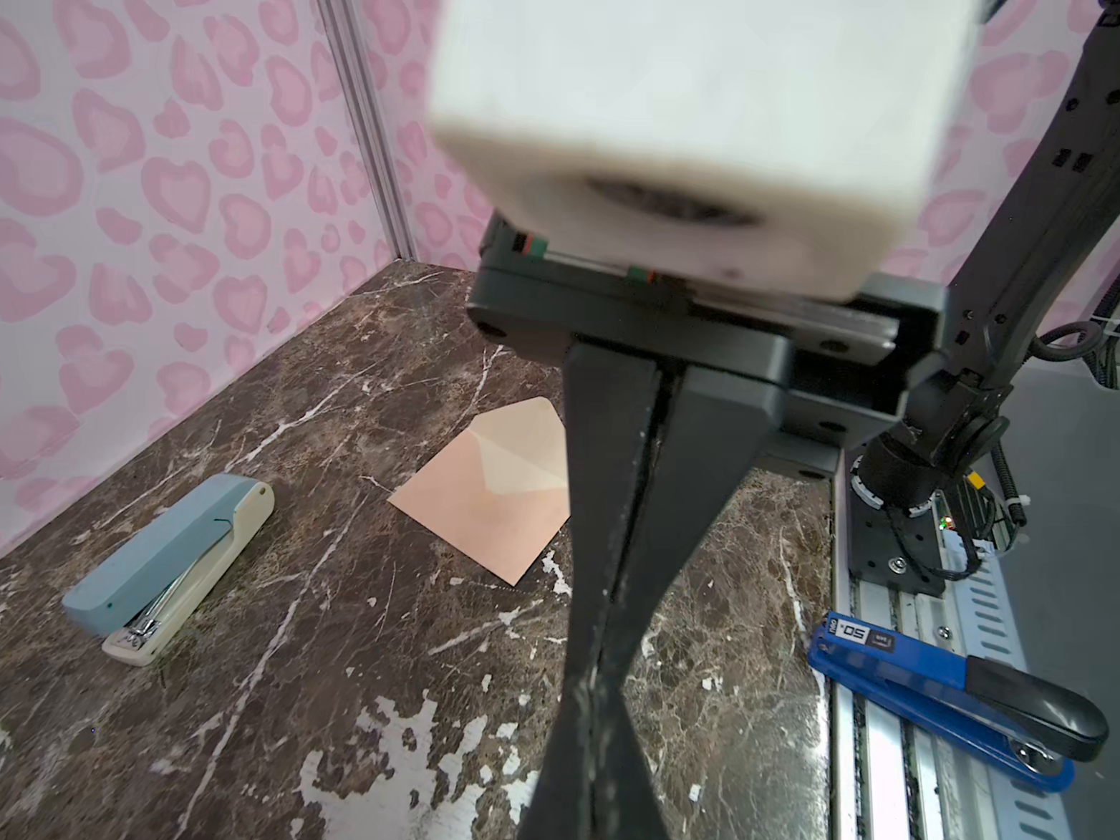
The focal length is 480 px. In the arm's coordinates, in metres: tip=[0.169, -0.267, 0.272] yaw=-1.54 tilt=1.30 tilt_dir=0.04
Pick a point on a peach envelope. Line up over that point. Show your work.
Peach envelope: pixel (492, 494)
Going straight down, the gripper lands: below the picture
Error right in the picture ≈ -0.098 m
Error up in the picture ≈ 0.277 m
Picture right, in the arm's axes = (cos(yaw), sin(yaw)) = (cos(-1.54), sin(-1.54)) = (0.031, -1.000)
Picture up, in the arm's axes = (-sin(yaw), cos(yaw)) = (1.000, 0.031)
Move = error right × picture right + error up × picture up = -0.098 × (0.031, -1.000) + 0.277 × (1.000, 0.031) = (0.274, 0.107) m
Goal = tip + move = (0.169, -0.267) + (0.274, 0.107) = (0.443, -0.160) m
Length of the move = √(0.274² + 0.107²) = 0.294 m
Lined up to begin with (within 0.02 m)? 0.294 ≥ 0.02, so no
